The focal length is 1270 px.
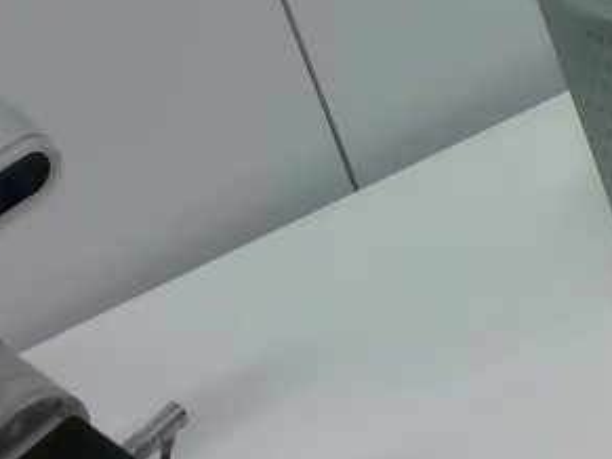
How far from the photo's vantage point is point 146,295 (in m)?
0.806

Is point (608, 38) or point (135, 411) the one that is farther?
point (135, 411)

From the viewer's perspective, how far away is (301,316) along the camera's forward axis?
2.240 ft

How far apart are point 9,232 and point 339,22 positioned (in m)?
0.251

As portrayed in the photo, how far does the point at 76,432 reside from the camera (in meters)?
0.434

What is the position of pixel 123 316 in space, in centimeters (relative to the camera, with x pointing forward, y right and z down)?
(78.9, -11.2, 5.3)

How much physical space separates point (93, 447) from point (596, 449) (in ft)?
0.597

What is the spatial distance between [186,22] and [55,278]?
18.5 cm

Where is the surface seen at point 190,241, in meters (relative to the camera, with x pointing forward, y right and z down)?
(0.848, -0.076, 0.008)

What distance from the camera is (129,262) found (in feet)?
2.754

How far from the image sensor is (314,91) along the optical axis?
2.767 ft

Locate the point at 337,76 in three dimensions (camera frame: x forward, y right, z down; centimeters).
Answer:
(84.4, 2.1, -10.2)

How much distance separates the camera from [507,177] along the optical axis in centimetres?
74.8

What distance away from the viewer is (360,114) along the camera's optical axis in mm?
856

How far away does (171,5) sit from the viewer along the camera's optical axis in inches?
31.54

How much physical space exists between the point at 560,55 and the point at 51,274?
447mm

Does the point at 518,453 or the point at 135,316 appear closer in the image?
the point at 518,453

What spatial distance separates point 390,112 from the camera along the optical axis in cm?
86.2

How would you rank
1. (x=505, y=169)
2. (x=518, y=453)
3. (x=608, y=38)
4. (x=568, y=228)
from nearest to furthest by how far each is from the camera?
(x=608, y=38) → (x=518, y=453) → (x=568, y=228) → (x=505, y=169)

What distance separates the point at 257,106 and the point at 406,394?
0.320 metres

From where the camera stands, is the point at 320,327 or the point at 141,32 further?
the point at 141,32

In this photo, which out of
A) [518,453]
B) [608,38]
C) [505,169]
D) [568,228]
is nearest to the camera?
[608,38]

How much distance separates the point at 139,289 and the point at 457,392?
34.4 cm
